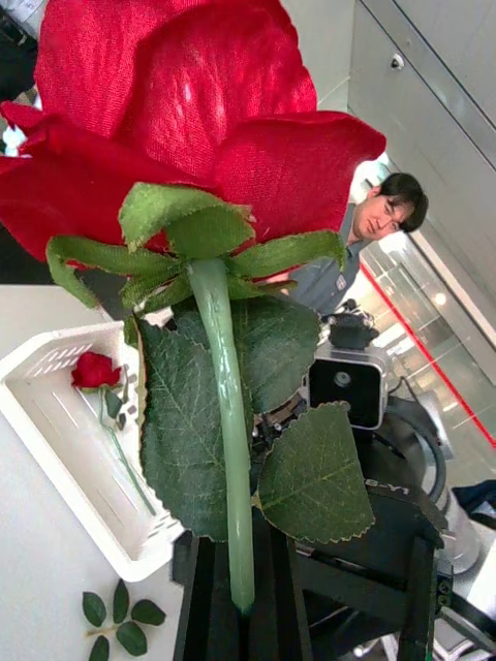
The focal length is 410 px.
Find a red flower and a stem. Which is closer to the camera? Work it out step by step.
Red flower: at (88, 370), depth: about 73.3 cm
Stem: at (209, 283), depth: about 8.8 cm
Depths: 8.8 < 73.3
Answer: stem
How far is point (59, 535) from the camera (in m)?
0.540
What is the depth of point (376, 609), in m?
0.196
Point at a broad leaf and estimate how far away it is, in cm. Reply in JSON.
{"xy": [145, 611], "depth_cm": 57.3}
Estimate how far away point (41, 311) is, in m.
0.818
